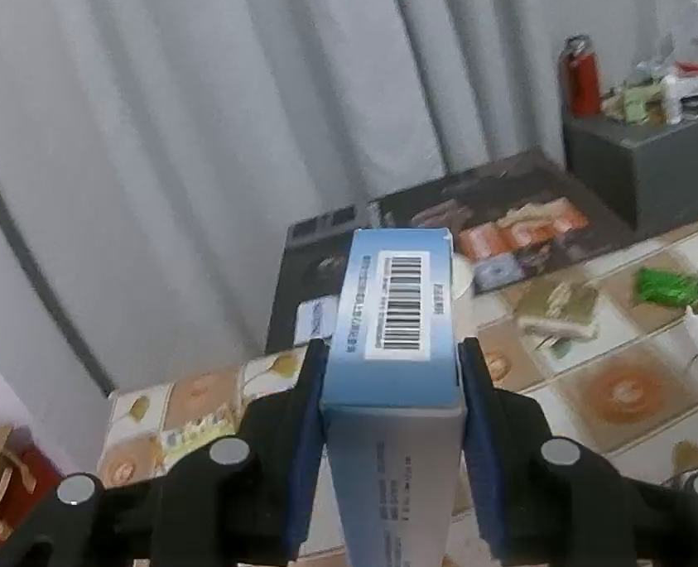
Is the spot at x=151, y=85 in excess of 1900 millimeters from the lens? no
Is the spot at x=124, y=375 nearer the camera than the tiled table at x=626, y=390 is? no
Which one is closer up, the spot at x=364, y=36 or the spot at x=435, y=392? the spot at x=435, y=392
